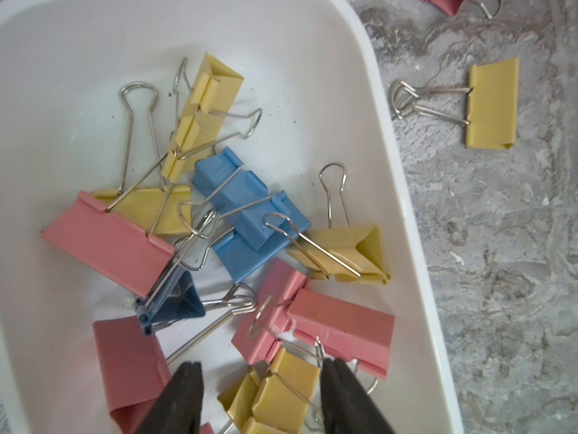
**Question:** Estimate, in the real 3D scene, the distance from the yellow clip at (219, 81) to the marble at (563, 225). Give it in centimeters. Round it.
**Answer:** Estimated: 26 centimeters.

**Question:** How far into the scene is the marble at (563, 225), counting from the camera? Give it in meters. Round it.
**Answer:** Depth: 0.22 meters.

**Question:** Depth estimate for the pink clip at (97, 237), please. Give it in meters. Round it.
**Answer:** 0.14 meters.

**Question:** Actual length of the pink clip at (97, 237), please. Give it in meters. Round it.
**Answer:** I'd guess 0.05 meters.

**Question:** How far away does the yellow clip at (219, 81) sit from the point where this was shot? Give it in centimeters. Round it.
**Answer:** The yellow clip at (219, 81) sits about 12 centimeters away.

